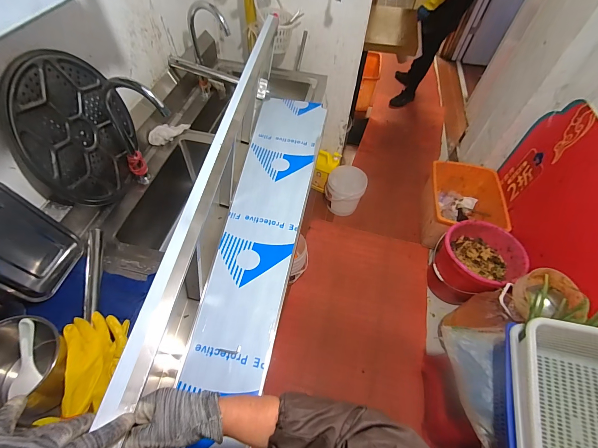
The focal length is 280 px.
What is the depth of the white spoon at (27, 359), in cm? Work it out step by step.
Edges: (25, 317), (12, 398)
Real size across the view ≈ 16.7 cm
Size in pixels = √((25 - 12)² + (398 - 317)²) = 82 px
Depth = focal length × real size / size in pixels = 280 × 16.7 / 82 = 57.0 cm
